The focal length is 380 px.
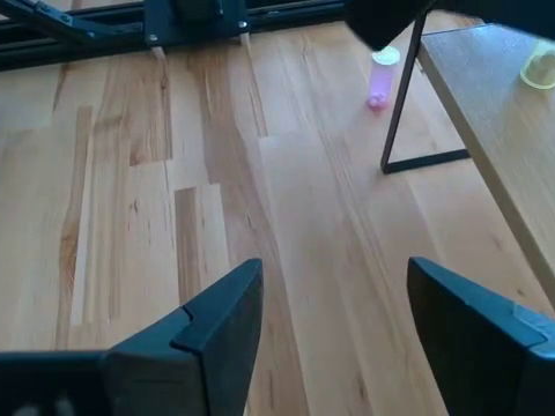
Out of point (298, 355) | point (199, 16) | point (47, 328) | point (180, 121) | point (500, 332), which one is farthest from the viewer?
point (199, 16)

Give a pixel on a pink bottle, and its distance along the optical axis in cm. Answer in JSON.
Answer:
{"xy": [383, 79], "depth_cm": 36.8}

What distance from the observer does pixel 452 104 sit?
212 mm

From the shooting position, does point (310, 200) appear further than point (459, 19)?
No

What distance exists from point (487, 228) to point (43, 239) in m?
0.399

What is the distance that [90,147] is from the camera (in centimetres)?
40.5

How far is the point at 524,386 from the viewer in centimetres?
5.6

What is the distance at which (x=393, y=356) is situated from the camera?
0.276 meters

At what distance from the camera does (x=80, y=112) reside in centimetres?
43.2

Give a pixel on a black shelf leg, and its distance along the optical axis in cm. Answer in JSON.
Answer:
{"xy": [399, 105], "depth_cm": 28.6}

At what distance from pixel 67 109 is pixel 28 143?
5.6 centimetres

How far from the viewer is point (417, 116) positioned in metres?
0.392

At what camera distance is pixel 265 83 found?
0.434 m

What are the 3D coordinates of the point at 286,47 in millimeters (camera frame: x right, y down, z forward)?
(12, -198, 465)

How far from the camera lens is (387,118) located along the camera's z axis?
39.4 cm

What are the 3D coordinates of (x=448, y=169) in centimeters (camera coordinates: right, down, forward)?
(16.7, -3.8, 35.5)

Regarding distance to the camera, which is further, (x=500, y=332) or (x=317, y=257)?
(x=317, y=257)

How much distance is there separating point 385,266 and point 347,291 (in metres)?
0.040

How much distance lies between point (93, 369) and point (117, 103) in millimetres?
450
